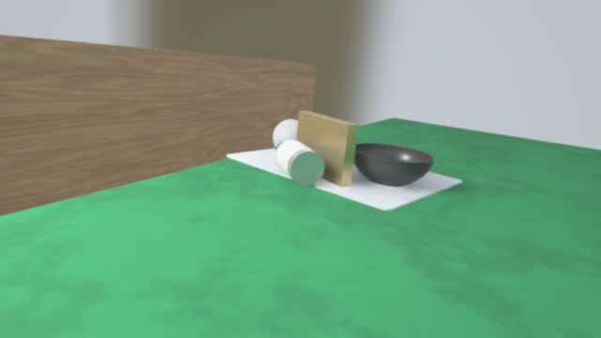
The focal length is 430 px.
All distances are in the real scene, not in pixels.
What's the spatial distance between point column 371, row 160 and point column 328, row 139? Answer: 7.2 cm.
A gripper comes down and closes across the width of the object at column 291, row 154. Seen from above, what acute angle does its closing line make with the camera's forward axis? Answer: 71°.
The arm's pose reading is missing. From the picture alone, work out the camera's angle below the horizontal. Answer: 14°.
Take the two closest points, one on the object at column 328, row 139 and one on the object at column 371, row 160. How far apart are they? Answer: 1.9 cm.
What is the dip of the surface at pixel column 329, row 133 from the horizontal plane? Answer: 90°.
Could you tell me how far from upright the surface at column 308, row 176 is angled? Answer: 0°.
